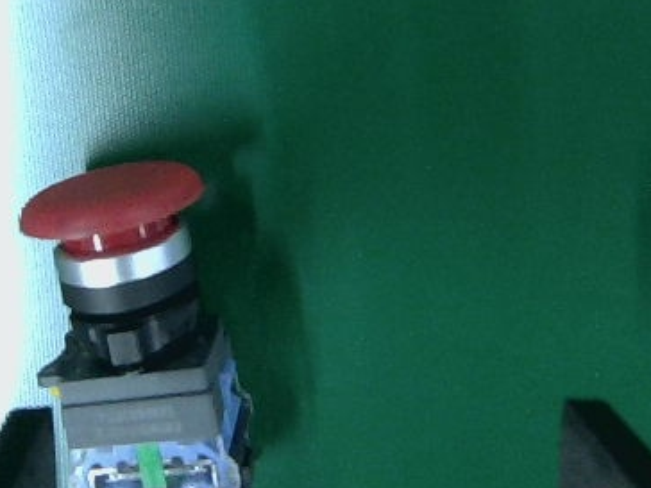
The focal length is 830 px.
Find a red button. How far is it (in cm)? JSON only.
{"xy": [104, 211], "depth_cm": 16.1}
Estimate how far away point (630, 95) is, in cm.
17.8
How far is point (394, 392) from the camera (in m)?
0.20
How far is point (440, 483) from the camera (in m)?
0.20
